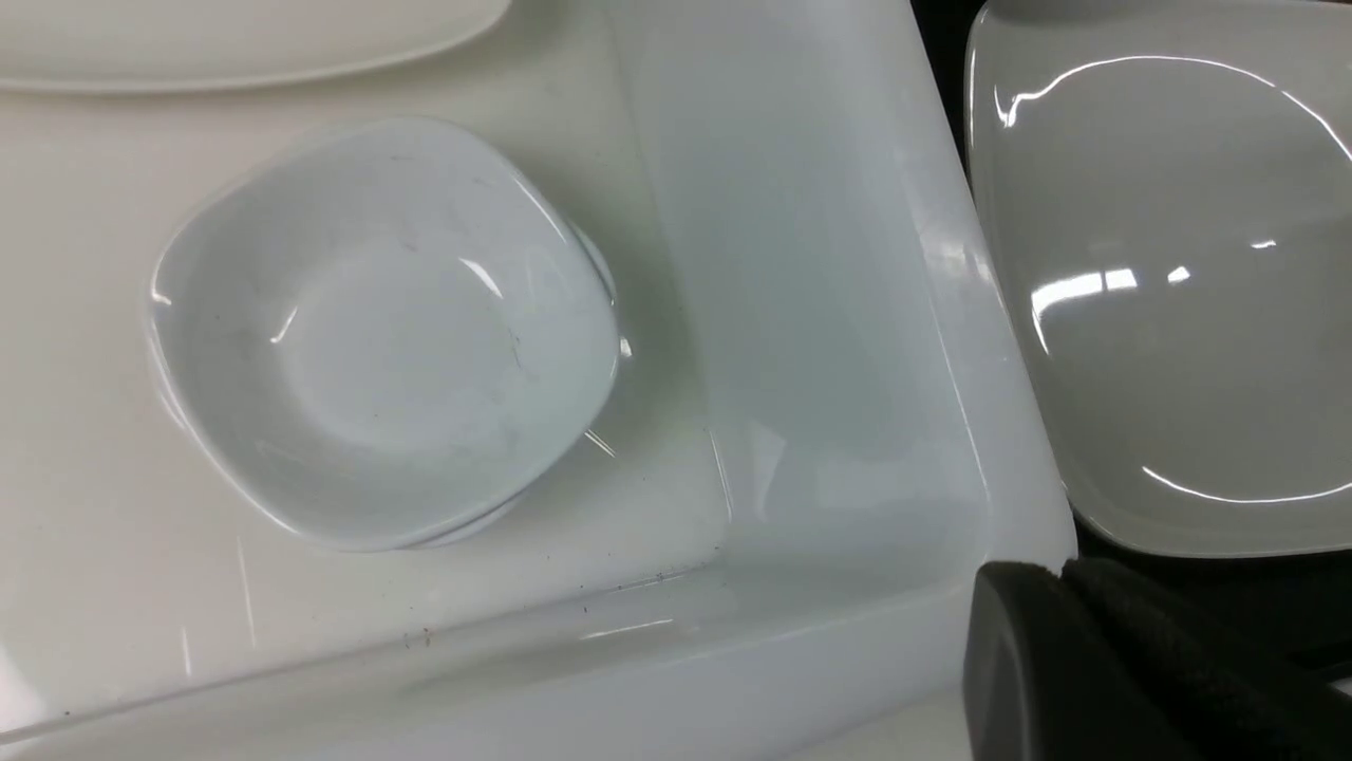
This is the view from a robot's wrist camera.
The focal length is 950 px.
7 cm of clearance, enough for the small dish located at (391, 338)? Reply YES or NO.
NO
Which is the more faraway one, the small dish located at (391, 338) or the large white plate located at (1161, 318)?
large white plate
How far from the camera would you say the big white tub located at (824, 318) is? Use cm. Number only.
25.7
